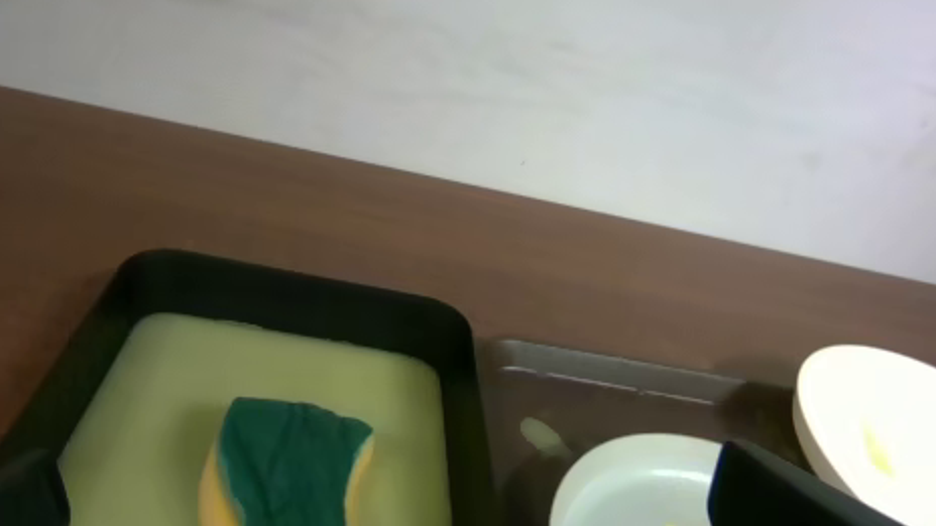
**Question:** After a 0.16 m push forward along its pointing axis, is the end effector still shy of the small tray at (600, 398)?
**Answer:** Yes.

**Question:** In the left-right direction, how far is the small tray at (600, 398) from the fingers?
**Answer:** 0.126 m right.

**Question:** Compute the lateral displacement of the sponge from the center of the fingertips.
**Answer:** 0.041 m left.

